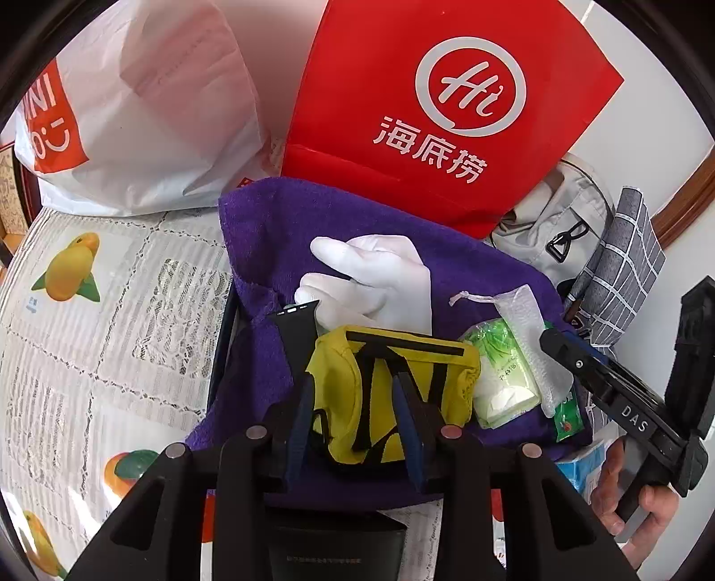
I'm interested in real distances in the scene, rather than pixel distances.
Operator: Report the point-to-point distance between point (553, 377) and point (446, 176). No need to be exact.
Robot: approx. 193 millimetres
Operator: What distance separates point (342, 379) from point (380, 164)? No need to be exact.
Robot: approx. 173 millimetres
Operator: what depth is point (412, 224) at
No need to be exact.
Robot: approx. 220 millimetres
Operator: Please report the distance between the lens and point (554, 128). No need to be exact.
Robot: approx. 141 millimetres
Operator: dist point (412, 224) to point (554, 128)? No need to be exact.
Robot: approx. 159 millimetres
